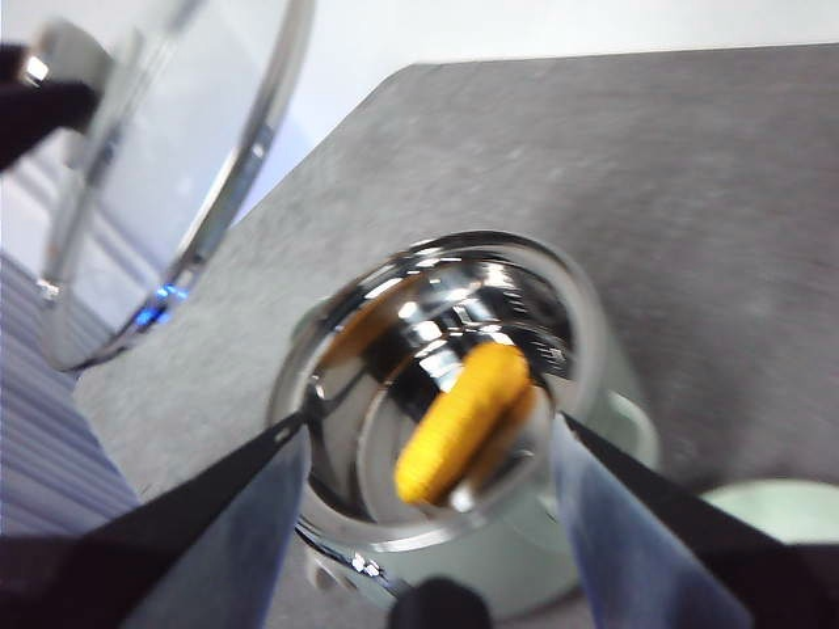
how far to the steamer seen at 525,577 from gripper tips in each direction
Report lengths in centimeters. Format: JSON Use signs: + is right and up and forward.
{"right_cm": 5.4, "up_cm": -18.8, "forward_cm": 14.2}
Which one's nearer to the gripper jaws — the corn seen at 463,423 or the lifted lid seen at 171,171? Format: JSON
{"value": "lifted lid"}
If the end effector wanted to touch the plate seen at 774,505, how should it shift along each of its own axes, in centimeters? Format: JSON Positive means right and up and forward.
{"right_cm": 19.9, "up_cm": -15.5, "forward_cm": 16.3}
